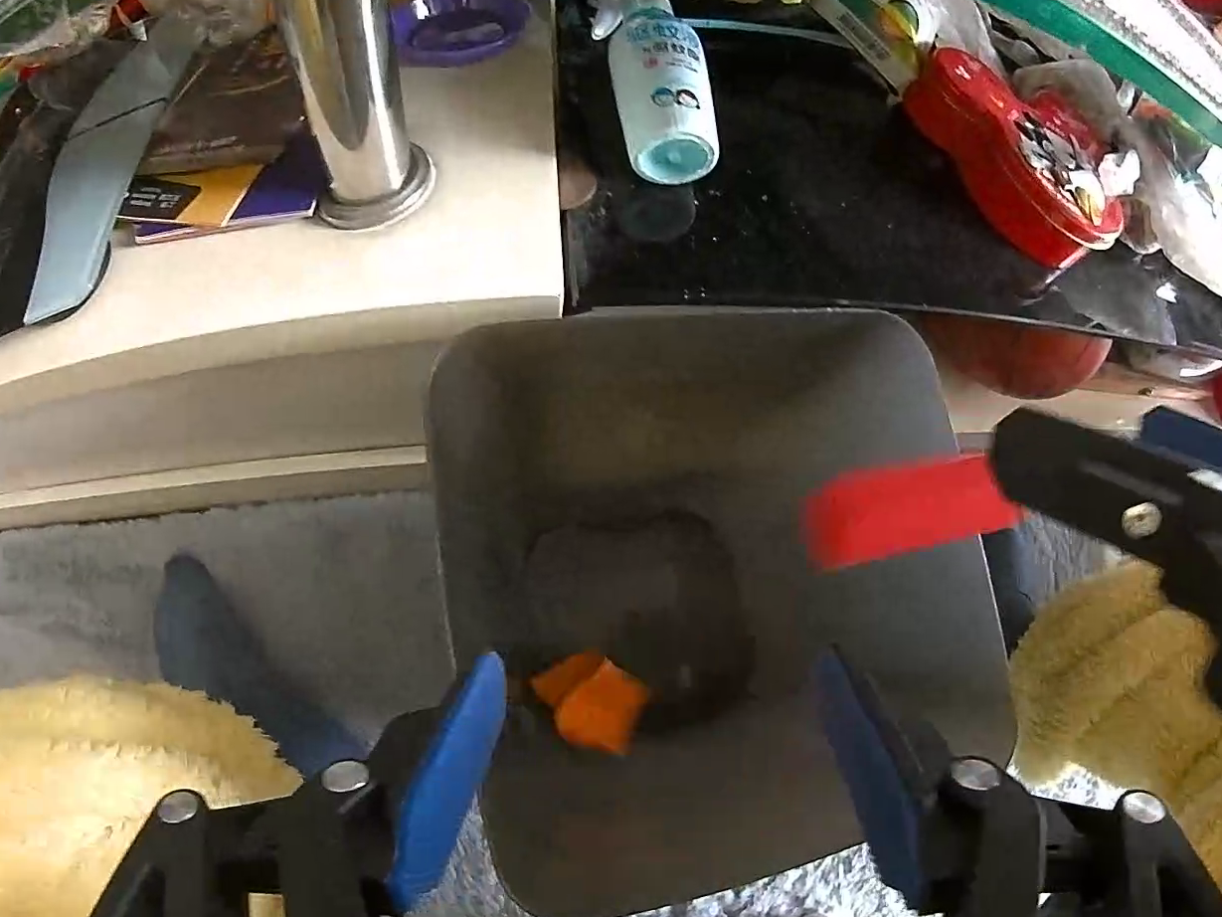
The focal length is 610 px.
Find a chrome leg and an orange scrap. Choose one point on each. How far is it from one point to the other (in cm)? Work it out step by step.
Chrome leg: pixel (356, 60), depth: about 13.8 cm
Orange scrap: pixel (585, 704), depth: about 17.0 cm
Difference across the image: about 21.2 cm
Depth difference = 17.0 - 13.8 = 3.2 cm
Straight-line distance = sqrt(difference across the image^2 + depth difference^2) = sqrt(21.2^2 + 3.2^2) = 21.4 cm
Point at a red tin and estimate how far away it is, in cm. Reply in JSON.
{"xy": [1010, 149], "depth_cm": 25.5}
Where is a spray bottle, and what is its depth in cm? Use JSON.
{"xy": [663, 92], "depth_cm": 21.3}
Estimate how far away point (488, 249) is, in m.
0.210
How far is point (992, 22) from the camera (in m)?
0.344
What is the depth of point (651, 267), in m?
0.234
